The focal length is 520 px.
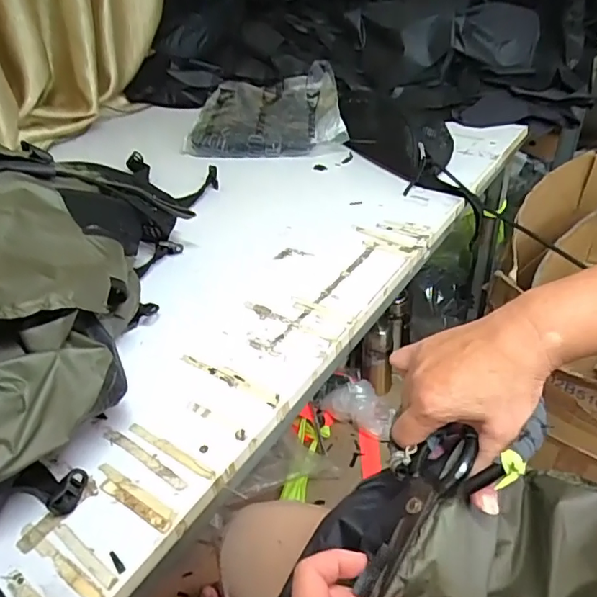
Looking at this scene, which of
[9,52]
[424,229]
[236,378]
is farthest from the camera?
[9,52]

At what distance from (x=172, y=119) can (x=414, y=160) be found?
536 millimetres

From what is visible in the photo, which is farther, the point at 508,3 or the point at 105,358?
the point at 508,3

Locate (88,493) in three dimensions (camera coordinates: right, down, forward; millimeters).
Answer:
(-172, 160, 424)

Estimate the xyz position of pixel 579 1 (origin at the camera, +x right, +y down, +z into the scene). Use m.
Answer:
(0.677, -0.715, 1.234)

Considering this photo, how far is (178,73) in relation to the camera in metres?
1.132

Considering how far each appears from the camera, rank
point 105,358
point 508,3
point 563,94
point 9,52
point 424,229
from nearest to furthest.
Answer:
point 105,358, point 424,229, point 9,52, point 563,94, point 508,3

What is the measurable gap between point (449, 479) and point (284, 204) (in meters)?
0.499

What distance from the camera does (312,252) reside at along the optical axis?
2.198 feet

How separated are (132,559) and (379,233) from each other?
477 millimetres

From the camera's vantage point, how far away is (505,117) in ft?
3.139

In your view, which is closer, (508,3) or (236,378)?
(236,378)

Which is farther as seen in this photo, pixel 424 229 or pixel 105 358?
pixel 424 229

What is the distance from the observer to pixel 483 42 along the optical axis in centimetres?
106.3

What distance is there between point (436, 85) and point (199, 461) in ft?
3.049

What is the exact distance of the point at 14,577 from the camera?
14.80 inches

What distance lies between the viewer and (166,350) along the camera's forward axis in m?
0.548

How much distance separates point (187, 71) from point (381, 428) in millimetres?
894

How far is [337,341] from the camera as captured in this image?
545 millimetres

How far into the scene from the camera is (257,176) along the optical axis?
0.822 m

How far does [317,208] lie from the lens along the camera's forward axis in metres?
0.753

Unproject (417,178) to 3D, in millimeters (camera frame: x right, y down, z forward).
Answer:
(180, -182, 778)

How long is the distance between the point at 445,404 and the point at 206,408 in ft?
0.757
